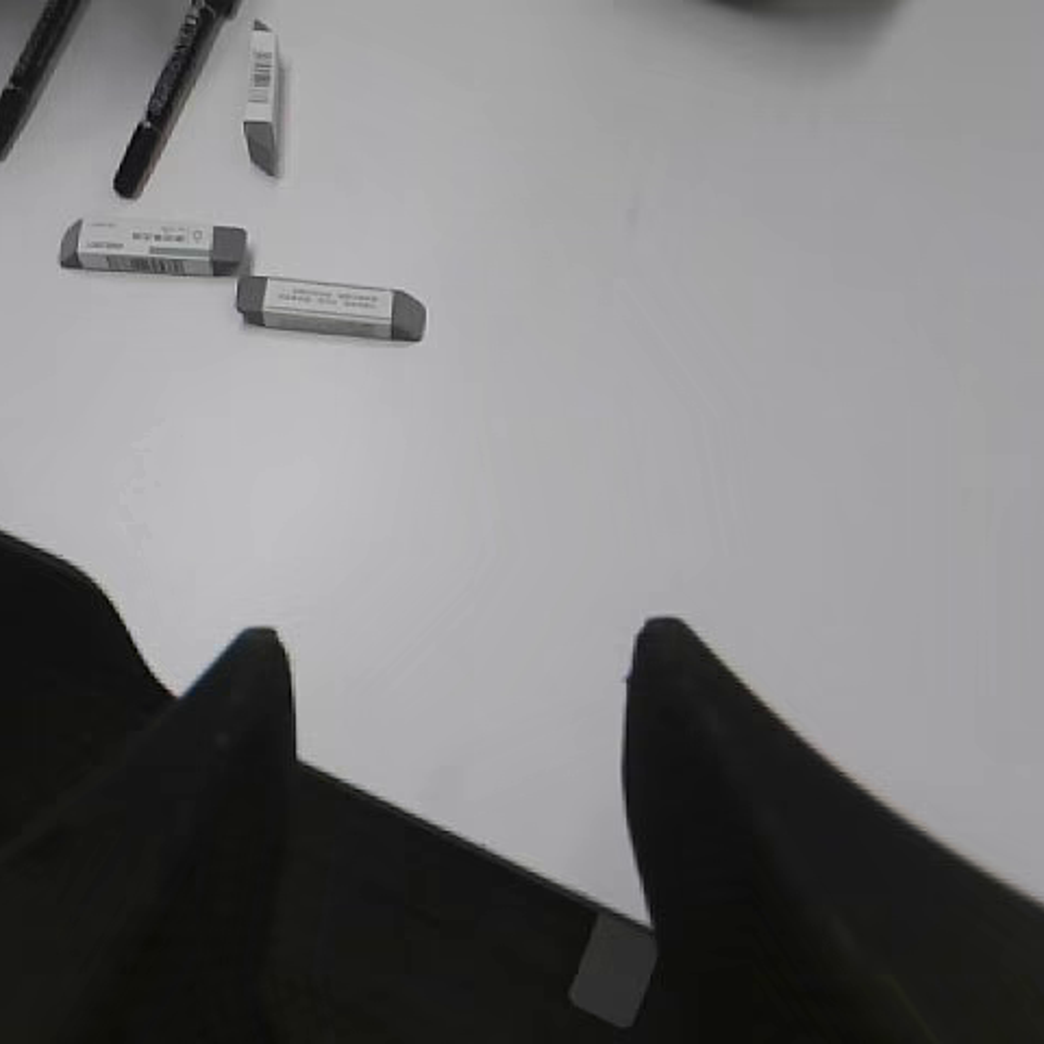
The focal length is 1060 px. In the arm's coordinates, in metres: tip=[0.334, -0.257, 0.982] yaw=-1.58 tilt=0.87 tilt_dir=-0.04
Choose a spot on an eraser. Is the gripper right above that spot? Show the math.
Eraser: pixel (268, 303)
Spot straight below the gripper: (411, 951)
Error right in the image ≈ -0.057 m
Error up in the image ≈ 0.181 m
Image right, in the arm's axes = (cos(yaw), sin(yaw)) = (cos(-1.58), sin(-1.58)) = (-0.009, -1.000)
Image up, in the arm's axes = (-sin(yaw), cos(yaw)) = (1.000, -0.009)
Move = error right × image right + error up × image up = -0.057 × (-0.009, -1.000) + 0.181 × (1.000, -0.009) = (0.182, 0.055) m
New position = tip + move = (0.334, -0.257) + (0.182, 0.055) = (0.516, -0.202) m
Distance to move = √(0.182² + 0.055²) = 0.190 m
Lined up (within 0.02 m)? 0.190 ≥ 0.02, so no
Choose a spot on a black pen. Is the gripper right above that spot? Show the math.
Black pen: pixel (181, 75)
Spot straight below the gripper: (411, 951)
Error right in the image ≈ -0.096 m
Error up in the image ≈ 0.284 m
Image right, in the arm's axes = (cos(yaw), sin(yaw)) = (cos(-1.58), sin(-1.58)) = (-0.009, -1.000)
Image up, in the arm's axes = (-sin(yaw), cos(yaw)) = (1.000, -0.009)
Move = error right × image right + error up × image up = -0.096 × (-0.009, -1.000) + 0.284 × (1.000, -0.009) = (0.285, 0.093) m
New position = tip + move = (0.334, -0.257) + (0.285, 0.093) = (0.619, -0.164) m
Distance to move = √(0.285² + 0.093²) = 0.300 m
Lined up (within 0.02 m)? 0.300 ≥ 0.02, so no
